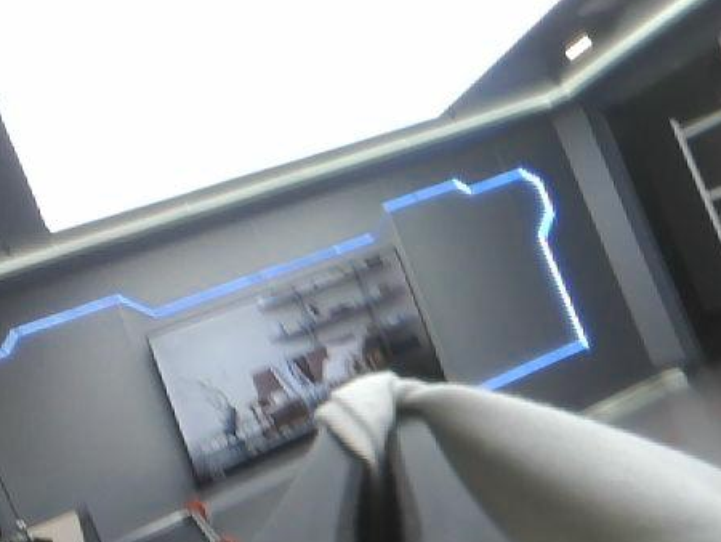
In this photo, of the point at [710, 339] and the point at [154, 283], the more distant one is the point at [710, 339].
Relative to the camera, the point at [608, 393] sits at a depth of 14 ft.
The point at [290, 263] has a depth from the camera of 13 ft.
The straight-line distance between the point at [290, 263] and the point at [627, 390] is 6 ft.
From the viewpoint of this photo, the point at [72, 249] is 12 ft away.
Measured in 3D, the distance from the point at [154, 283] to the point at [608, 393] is 8 ft.
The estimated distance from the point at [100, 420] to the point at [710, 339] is 11 ft.
